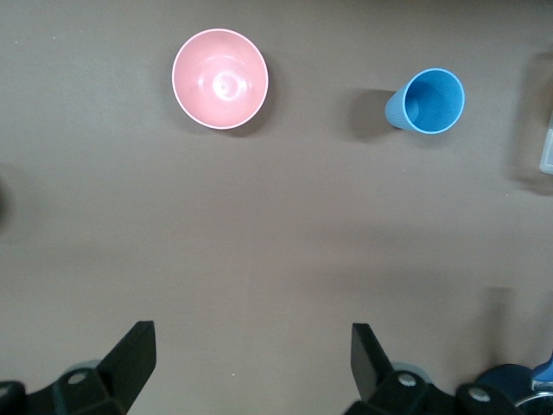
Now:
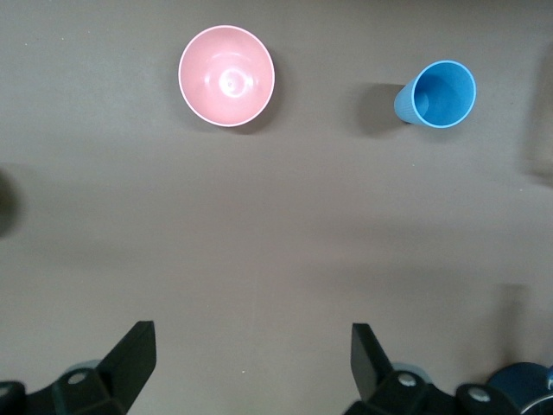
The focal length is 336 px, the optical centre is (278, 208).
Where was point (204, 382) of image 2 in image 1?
[193, 385]
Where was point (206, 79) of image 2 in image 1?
[199, 82]
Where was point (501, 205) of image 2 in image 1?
[488, 210]
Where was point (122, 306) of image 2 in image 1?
[111, 308]
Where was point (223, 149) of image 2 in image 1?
[215, 151]
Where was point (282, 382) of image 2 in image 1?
[273, 385]
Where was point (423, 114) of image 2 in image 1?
[414, 120]
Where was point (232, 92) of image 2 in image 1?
[226, 95]
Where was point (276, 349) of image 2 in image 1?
[266, 352]
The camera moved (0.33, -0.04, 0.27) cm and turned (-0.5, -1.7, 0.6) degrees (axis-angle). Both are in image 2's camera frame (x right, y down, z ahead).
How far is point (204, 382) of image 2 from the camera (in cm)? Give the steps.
Same point in image 1: (193, 385)
Lens distortion: small
Without the rotation = (193, 385) rotated by (0.5, 1.7, -0.6) degrees = (206, 381)
Shift in x = 206 − 204 = 2 px, too small to triangulate
Depth by eye ≈ 62.4 cm
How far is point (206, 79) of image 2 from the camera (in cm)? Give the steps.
Same point in image 1: (199, 82)
Lens distortion: small
Without the rotation = (199, 82) rotated by (0.5, 1.7, -0.6) degrees = (208, 80)
Shift in x = 208 − 206 = 2 px, too small to triangulate
Depth by eye ≈ 50.1 cm
